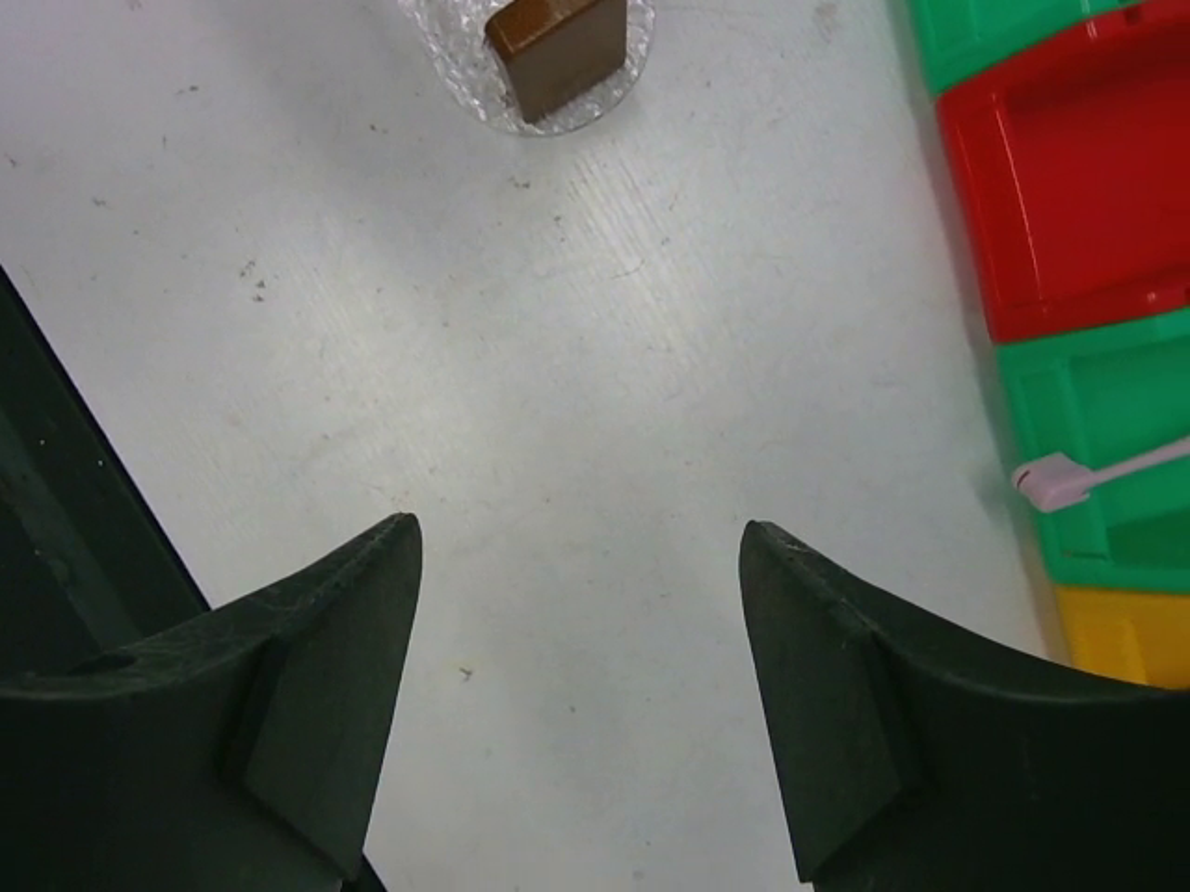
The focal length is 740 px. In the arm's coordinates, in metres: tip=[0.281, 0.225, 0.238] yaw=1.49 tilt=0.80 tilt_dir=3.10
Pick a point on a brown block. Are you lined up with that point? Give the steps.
Brown block: at (560, 47)
Where the gripper would land, going straight down: (599, 449)
Gap right in the picture ≈ -0.016 m
Gap up in the picture ≈ 0.175 m
Picture right, in the arm's axes = (cos(yaw), sin(yaw)) = (cos(1.49), sin(1.49)) = (0.081, 0.997)
Picture up, in the arm's axes = (-sin(yaw), cos(yaw)) = (-0.997, 0.081)
Move = gap right * picture right + gap up * picture up = -0.016 * (0.081, 0.997) + 0.175 * (-0.997, 0.081) = (-0.176, -0.002) m
Goal = tip + move = (0.281, 0.225) + (-0.176, -0.002) = (0.105, 0.223) m
Length of the move = sqrt((-0.176)^2 + (-0.002)^2) = 0.176 m
Lined up (within 0.02 m)? 0.176 >= 0.02, so no
